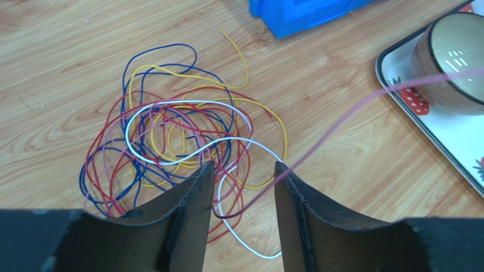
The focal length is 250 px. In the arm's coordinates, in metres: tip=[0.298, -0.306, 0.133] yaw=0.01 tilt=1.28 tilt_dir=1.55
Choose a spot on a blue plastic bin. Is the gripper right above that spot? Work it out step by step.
Blue plastic bin: pixel (289, 16)
Where the gripper would land: (233, 200)
Offset right in the image: about 0.055 m
Offset up in the image: about 0.197 m
Image right, in the arm's axes = (cos(yaw), sin(yaw)) = (cos(0.01), sin(0.01)) = (1.000, 0.010)
Image up, in the arm's axes = (-sin(yaw), cos(yaw)) = (-0.010, 1.000)
Move = offset right * image right + offset up * image up = 0.055 * (1.000, 0.010) + 0.197 * (-0.010, 1.000) = (0.053, 0.198) m
Goal = tip + move = (0.298, -0.306) + (0.053, 0.198) = (0.351, -0.108) m
Length of the move = sqrt(0.053^2 + 0.198^2) = 0.205 m
Lined up (within 0.02 m)? 0.205 >= 0.02, so no
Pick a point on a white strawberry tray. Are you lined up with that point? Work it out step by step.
White strawberry tray: pixel (454, 131)
Where the gripper would land: (233, 200)
Offset right in the image: about 0.285 m
Offset up in the image: about 0.094 m
Image right, in the arm's axes = (cos(yaw), sin(yaw)) = (cos(0.01), sin(0.01)) = (1.000, 0.010)
Image up, in the arm's axes = (-sin(yaw), cos(yaw)) = (-0.010, 1.000)
Move = offset right * image right + offset up * image up = 0.285 * (1.000, 0.010) + 0.094 * (-0.010, 1.000) = (0.284, 0.097) m
Goal = tip + move = (0.298, -0.306) + (0.284, 0.097) = (0.582, -0.209) m
Length of the move = sqrt(0.284^2 + 0.097^2) = 0.300 m
Lined up (within 0.02 m)? 0.300 >= 0.02, so no
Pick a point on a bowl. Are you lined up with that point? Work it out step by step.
Bowl: pixel (447, 53)
Where the gripper would land: (233, 200)
Offset right in the image: about 0.271 m
Offset up in the image: about 0.187 m
Image right, in the arm's axes = (cos(yaw), sin(yaw)) = (cos(0.01), sin(0.01)) = (1.000, 0.010)
Image up, in the arm's axes = (-sin(yaw), cos(yaw)) = (-0.010, 1.000)
Move = offset right * image right + offset up * image up = 0.271 * (1.000, 0.010) + 0.187 * (-0.010, 1.000) = (0.269, 0.190) m
Goal = tip + move = (0.298, -0.306) + (0.269, 0.190) = (0.567, -0.116) m
Length of the move = sqrt(0.269^2 + 0.190^2) = 0.329 m
Lined up (within 0.02 m)? 0.329 >= 0.02, so no
